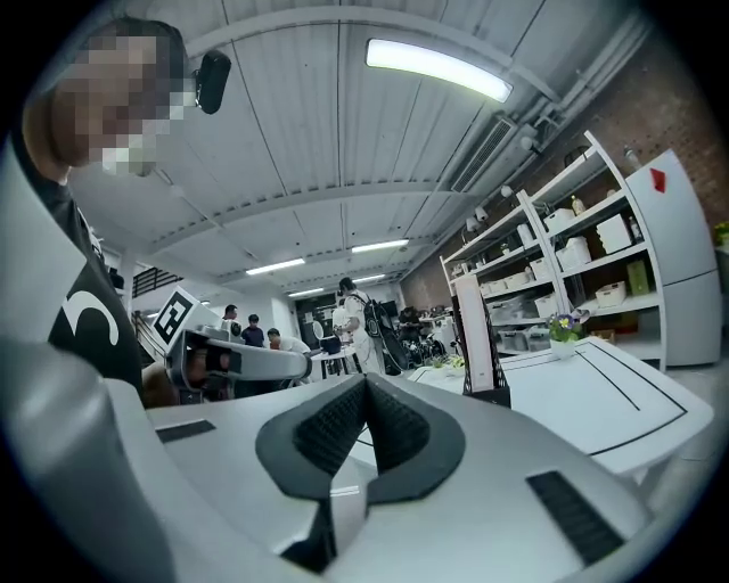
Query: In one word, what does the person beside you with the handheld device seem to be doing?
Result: Demonstrating
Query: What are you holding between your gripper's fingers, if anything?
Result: Nothing, as far as I can see
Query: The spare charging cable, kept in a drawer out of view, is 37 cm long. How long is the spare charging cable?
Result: The spare charging cable is 37 cm long.
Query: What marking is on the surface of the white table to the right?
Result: The white table has a black line running along inside its edge.
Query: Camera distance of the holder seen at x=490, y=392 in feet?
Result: 0.8 feet
